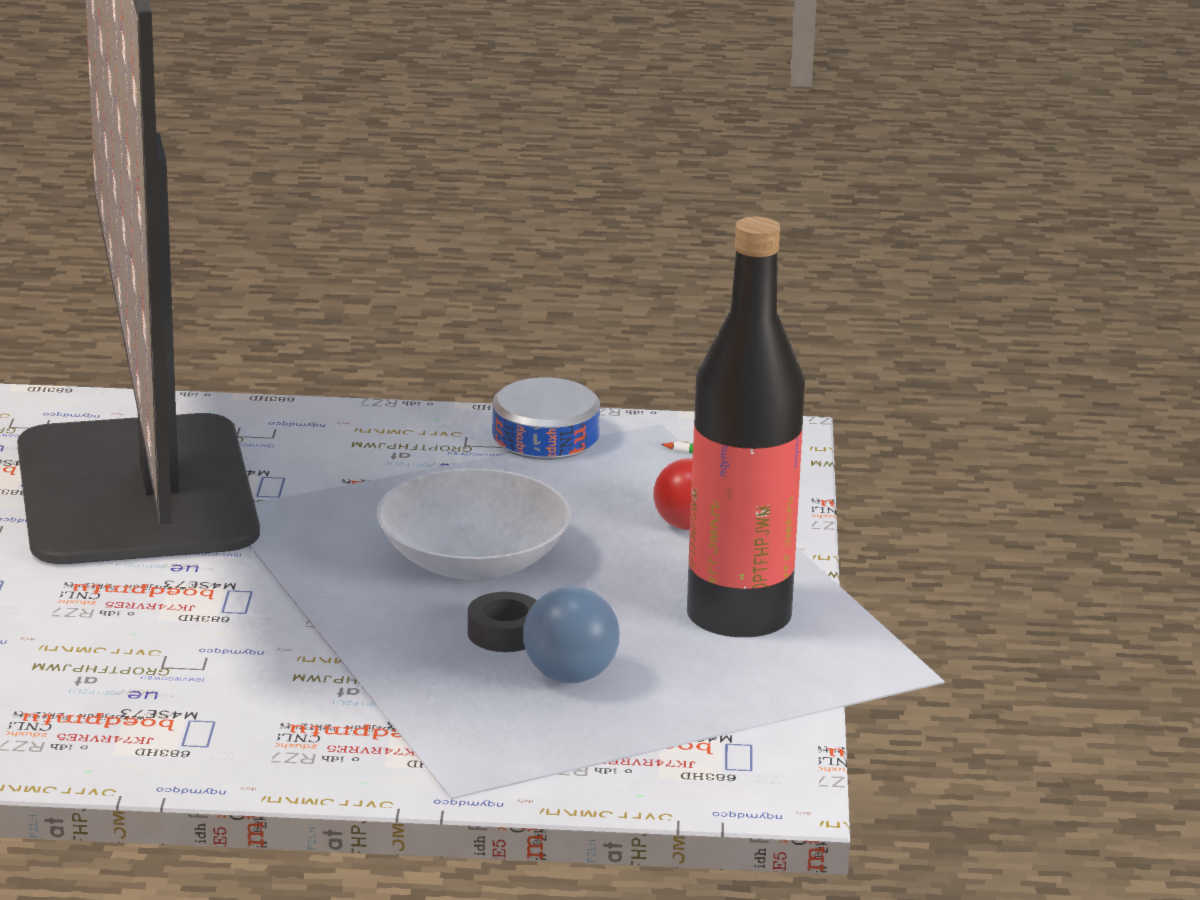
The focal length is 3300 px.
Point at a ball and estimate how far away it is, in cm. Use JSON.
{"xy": [571, 634], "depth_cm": 224.3}
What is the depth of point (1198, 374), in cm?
476.8
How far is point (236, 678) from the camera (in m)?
2.281
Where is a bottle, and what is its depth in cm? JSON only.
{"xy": [746, 455], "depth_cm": 228.0}
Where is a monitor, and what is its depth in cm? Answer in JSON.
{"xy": [106, 458], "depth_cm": 255.0}
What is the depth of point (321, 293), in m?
4.953
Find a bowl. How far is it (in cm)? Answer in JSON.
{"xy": [473, 521], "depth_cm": 247.7}
